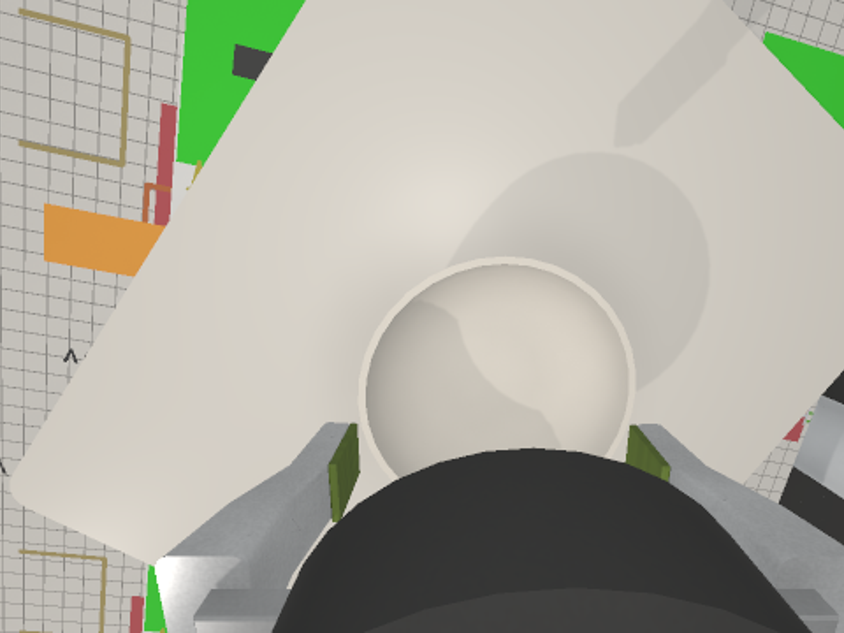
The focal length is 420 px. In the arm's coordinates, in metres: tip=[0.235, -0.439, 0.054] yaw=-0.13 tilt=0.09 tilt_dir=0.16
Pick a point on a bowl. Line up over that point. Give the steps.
Bowl: at (494, 368)
Going straight down, the gripper lands at: (467, 365)
Gap right in the image ~ 0.013 m
Gap up in the image ~ -0.001 m
Image right, in the arm's axes = (cos(yaw), sin(yaw)) = (cos(-0.13), sin(-0.13)) = (0.992, -0.130)
Image up, in the arm's axes = (-sin(yaw), cos(yaw)) = (0.130, 0.992)
Move = gap right * image right + gap up * image up = 0.013 * (0.992, -0.130) + (-0.001) * (0.130, 0.992) = (0.013, -0.003) m
Goal = tip + move = (0.235, -0.439) + (0.013, -0.003) = (0.248, -0.442) m
Distance to move = sqrt(0.013**2 + (-0.003)**2) = 0.013 m
Lined up before the move (within 0.02 m)? 0.013 < 0.02, so yes
